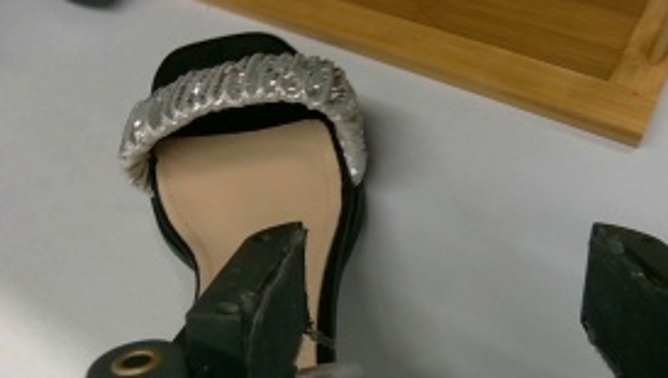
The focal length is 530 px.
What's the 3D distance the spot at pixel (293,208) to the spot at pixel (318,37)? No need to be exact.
That's roughly 11 cm.
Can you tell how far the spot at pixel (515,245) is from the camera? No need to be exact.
19 cm, roughly.
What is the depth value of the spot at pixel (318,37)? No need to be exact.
Its depth is about 28 cm.
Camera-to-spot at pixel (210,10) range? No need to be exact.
About 32 cm.
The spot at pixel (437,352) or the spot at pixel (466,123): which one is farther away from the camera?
That's the spot at pixel (466,123).
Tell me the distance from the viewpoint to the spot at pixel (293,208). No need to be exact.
That's 21 cm.
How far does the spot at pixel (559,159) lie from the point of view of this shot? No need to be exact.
Looks like 21 cm.
